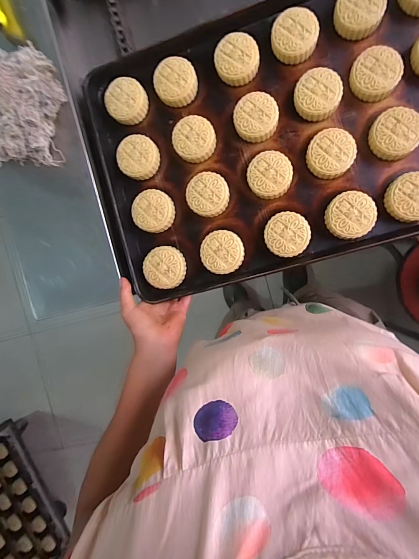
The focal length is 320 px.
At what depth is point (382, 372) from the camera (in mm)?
254

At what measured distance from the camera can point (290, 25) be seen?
1.456ft

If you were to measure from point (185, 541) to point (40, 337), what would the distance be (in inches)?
66.09

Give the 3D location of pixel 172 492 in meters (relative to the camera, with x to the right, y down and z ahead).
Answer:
(-0.025, 0.144, 0.222)

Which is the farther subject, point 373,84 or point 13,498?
point 13,498

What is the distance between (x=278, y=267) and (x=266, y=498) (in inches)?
13.07

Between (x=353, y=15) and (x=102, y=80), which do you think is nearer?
(x=353, y=15)

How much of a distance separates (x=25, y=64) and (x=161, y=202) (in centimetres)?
30.8

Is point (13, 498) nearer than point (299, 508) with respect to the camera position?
No

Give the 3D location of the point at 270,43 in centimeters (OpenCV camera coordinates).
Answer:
(9.4, -36.1, 46.5)

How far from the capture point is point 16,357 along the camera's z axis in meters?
1.644

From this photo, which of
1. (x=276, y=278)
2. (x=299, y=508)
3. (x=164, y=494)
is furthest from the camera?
(x=276, y=278)

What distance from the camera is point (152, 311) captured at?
496mm

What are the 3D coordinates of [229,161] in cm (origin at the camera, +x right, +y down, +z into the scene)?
(3.3, -19.1, 50.3)

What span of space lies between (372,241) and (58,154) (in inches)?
20.60

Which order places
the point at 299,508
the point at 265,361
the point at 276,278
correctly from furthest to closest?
the point at 276,278, the point at 265,361, the point at 299,508

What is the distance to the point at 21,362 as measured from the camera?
5.399ft

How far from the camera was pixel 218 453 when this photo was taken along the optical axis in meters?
0.236

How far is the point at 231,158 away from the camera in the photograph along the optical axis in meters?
0.502

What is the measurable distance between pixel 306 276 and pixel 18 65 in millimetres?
1144

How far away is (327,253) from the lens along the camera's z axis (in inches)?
18.57

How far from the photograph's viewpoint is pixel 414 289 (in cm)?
85.3

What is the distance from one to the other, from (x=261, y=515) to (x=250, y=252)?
359mm
